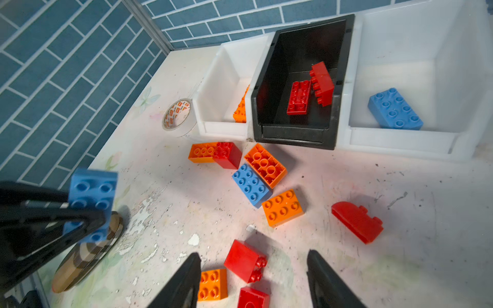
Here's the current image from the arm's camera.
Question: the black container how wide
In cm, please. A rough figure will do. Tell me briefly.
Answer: About 12 cm, judging by the image.

